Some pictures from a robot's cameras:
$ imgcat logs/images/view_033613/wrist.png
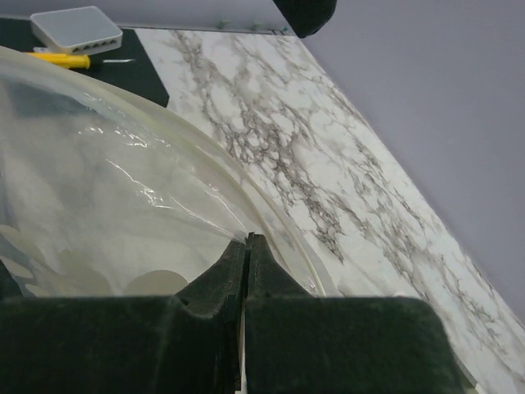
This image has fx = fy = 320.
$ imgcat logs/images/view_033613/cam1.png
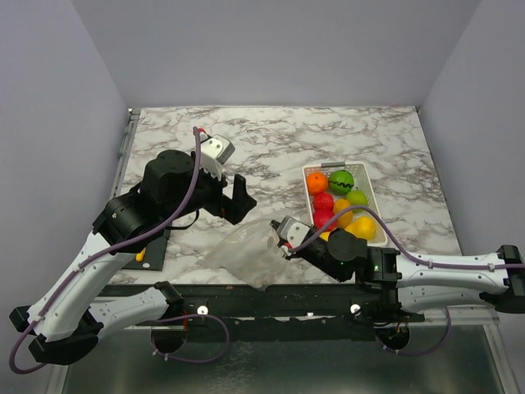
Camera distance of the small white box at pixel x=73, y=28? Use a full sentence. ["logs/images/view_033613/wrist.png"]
The z-distance from the camera to the small white box at pixel x=73, y=28 is 0.455m.
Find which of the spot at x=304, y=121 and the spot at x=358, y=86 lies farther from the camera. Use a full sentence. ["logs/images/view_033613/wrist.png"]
Of the spot at x=304, y=121 and the spot at x=358, y=86, the more remote from the camera is the spot at x=358, y=86.
